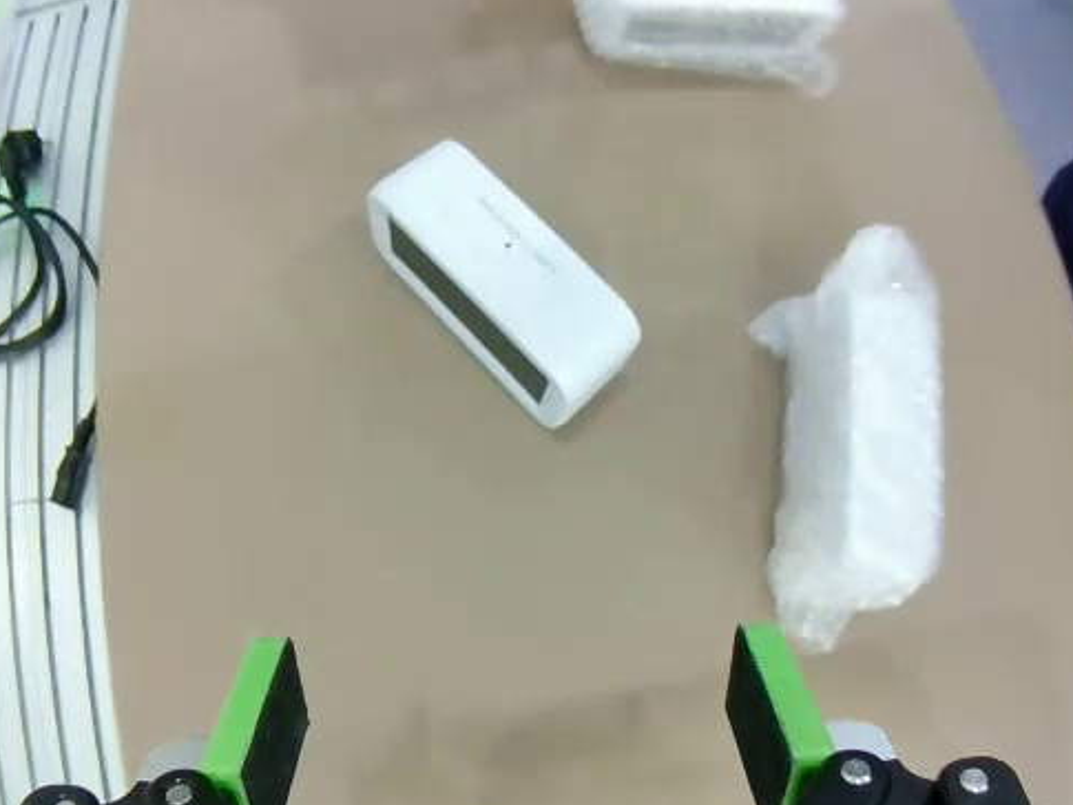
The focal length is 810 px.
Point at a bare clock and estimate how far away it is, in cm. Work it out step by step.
Position in the image: (503, 308)
Edge pixels: (396, 170), (603, 385)
Apparent span = sqrt((603 - 396)^2 + (385 - 170)^2) = 298 px
True span ≈ 13.5 cm
Distance from the camera = focal length * true span / apparent span = 810 * 13.5 / 298 = 36.7 cm
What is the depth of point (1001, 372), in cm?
42.0
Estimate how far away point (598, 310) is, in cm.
34.1
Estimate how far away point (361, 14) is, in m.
0.46
